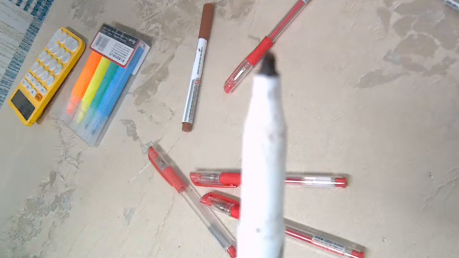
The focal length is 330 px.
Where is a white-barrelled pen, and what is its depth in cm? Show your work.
Pixel: (259, 234)
Opposite edges: (237, 238), (284, 240)
Span in the image = √((284 − 237)² + (240 − 238)²) = 47 px
Real span ≈ 1.0 cm
Depth = focal length × real span ÷ span in the image = 330 × 1.0 ÷ 47 = 7.0 cm
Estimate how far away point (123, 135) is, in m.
0.394
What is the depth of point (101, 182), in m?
0.388
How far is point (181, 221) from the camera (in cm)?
32.0
